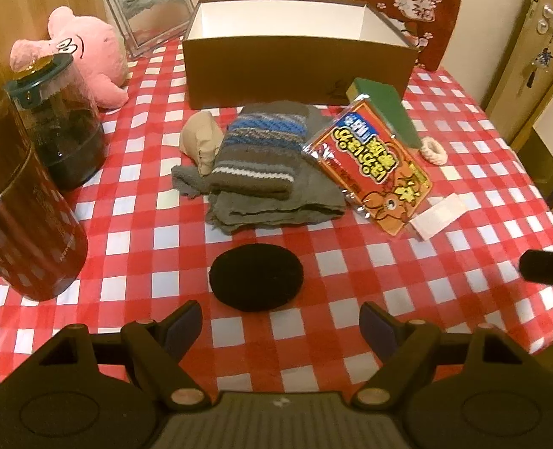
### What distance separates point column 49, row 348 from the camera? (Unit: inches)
2.8

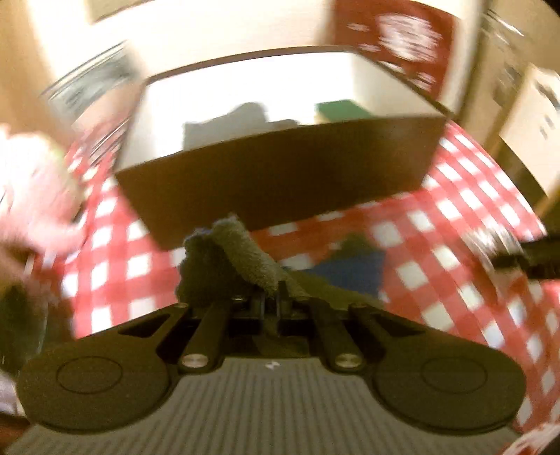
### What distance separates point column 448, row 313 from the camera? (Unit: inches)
8.1

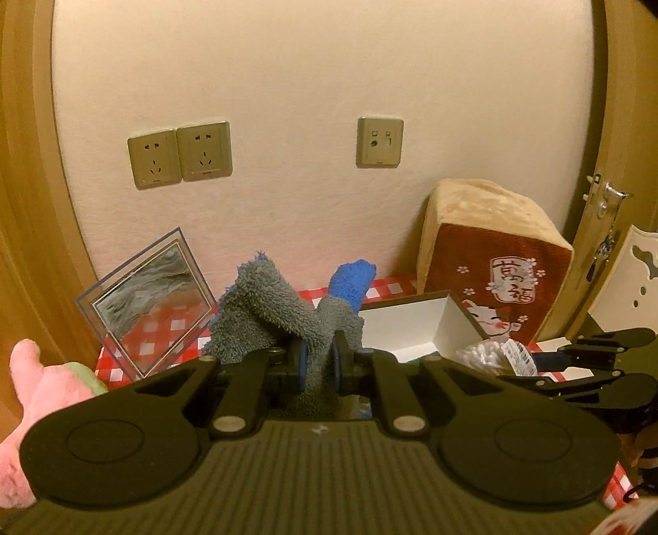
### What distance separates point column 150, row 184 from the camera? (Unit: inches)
17.4

